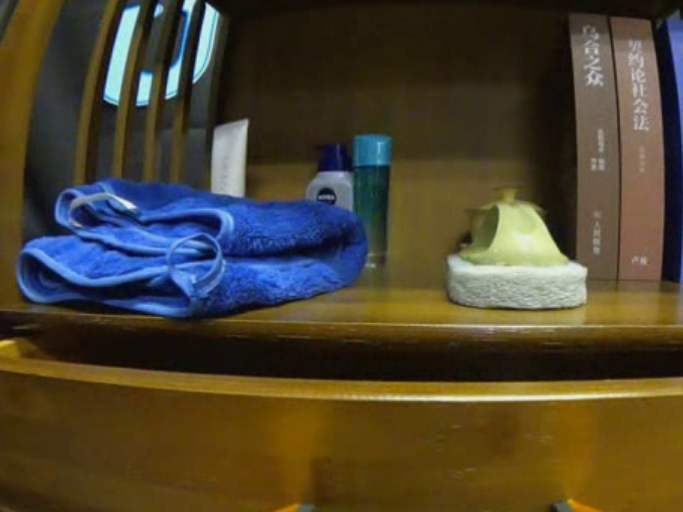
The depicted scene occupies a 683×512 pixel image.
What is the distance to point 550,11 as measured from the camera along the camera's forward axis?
19.90 inches

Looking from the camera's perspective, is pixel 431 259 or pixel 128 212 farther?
pixel 431 259

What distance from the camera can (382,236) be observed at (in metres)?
0.493

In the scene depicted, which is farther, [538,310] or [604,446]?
[538,310]

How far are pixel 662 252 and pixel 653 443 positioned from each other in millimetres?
303

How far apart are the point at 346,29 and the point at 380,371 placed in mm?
519

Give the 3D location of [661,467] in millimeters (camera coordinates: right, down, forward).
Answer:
(95, 72, 112)

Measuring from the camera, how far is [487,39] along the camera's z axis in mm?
524

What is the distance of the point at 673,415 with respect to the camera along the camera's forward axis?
112mm

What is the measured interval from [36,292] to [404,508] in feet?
0.854

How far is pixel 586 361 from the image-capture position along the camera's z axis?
0.599 ft

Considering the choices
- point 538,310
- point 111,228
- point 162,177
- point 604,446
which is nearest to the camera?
point 604,446

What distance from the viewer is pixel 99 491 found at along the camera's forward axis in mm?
145

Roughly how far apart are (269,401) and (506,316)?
0.415ft

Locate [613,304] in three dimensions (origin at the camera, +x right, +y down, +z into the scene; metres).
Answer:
(0.147, 0.027, 0.237)

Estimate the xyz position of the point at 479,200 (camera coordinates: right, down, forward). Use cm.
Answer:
(15.1, -7.4, 53.3)

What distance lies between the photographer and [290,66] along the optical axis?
0.570 m

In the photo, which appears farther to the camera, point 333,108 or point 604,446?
point 333,108

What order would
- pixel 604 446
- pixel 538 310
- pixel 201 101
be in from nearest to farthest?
pixel 604 446 → pixel 538 310 → pixel 201 101

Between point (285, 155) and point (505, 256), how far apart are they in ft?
1.282

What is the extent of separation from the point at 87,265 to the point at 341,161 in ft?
1.053

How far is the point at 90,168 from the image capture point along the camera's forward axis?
347 millimetres

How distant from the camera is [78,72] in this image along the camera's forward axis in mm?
951
